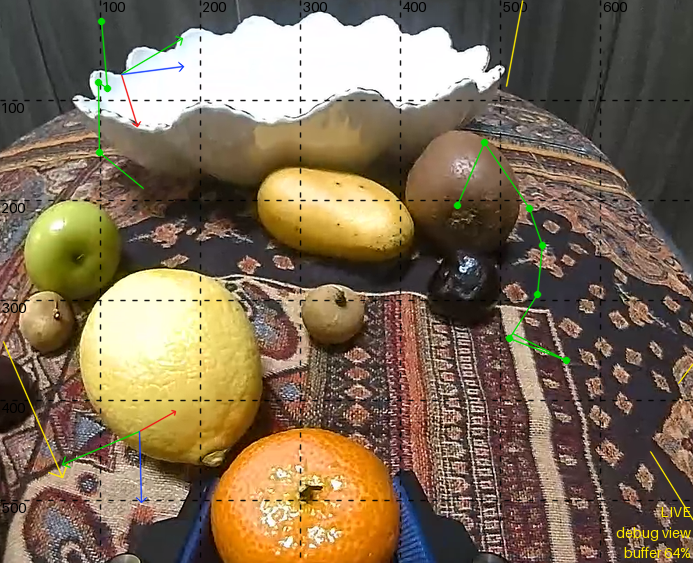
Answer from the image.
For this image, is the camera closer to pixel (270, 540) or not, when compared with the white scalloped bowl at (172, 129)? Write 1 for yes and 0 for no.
1
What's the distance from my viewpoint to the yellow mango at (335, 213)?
approximately 179 mm
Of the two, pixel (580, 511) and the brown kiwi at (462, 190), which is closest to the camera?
pixel (580, 511)
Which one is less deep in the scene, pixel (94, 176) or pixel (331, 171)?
pixel (331, 171)
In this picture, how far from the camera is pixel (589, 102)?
approximately 427 mm
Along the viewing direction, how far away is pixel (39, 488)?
approximately 109 mm
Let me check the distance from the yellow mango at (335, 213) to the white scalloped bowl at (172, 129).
approximately 85 mm
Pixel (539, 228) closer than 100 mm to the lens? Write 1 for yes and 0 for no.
0
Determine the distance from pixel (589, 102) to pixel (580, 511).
approximately 482 mm
